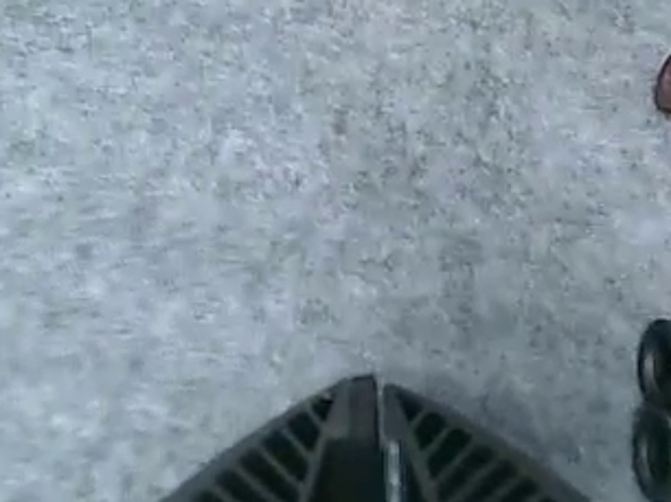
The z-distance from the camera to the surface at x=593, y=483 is 18.6 centimeters.
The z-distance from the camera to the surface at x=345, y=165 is 20.7 centimeters.
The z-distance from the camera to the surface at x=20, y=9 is 21.0 centimeters.
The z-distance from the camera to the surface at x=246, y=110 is 20.9 centimeters.
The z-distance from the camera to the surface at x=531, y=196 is 21.2 centimeters.
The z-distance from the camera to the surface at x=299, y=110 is 21.1 centimeters.
